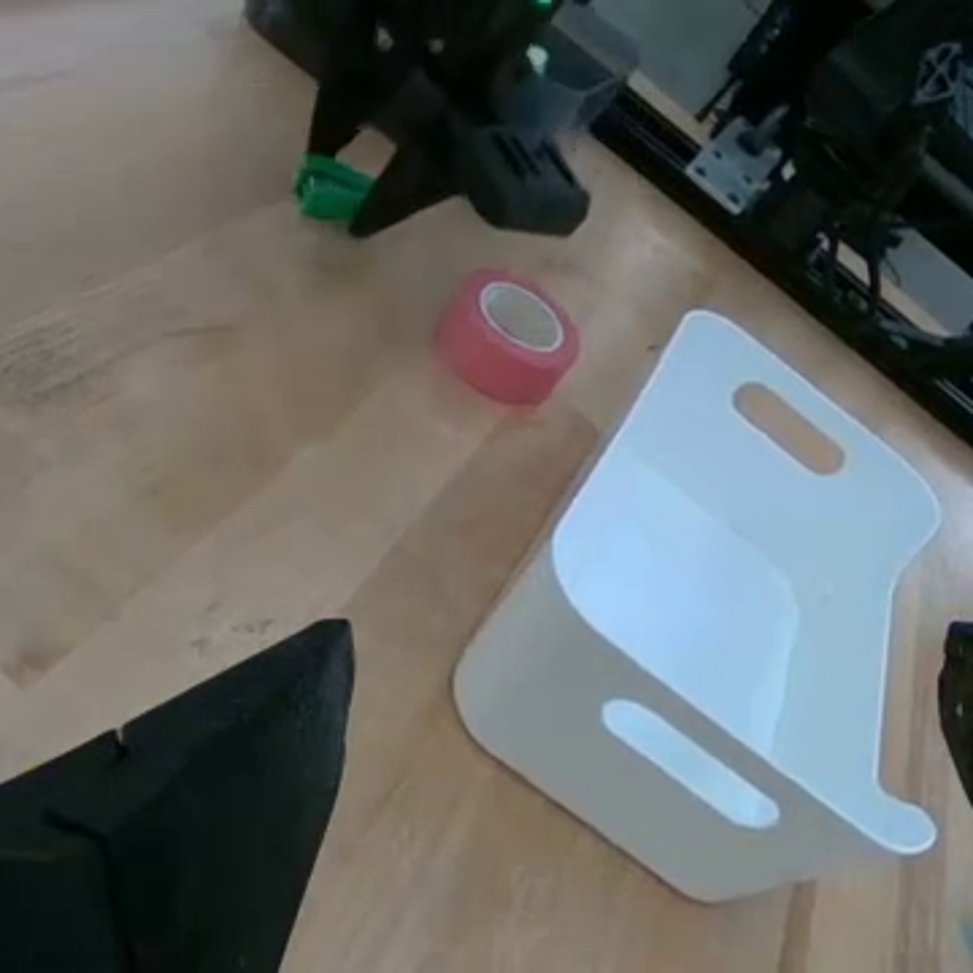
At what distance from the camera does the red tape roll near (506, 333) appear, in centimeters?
Looks like 37.9 cm.
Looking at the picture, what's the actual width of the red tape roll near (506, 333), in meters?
That'd be about 0.059 m.
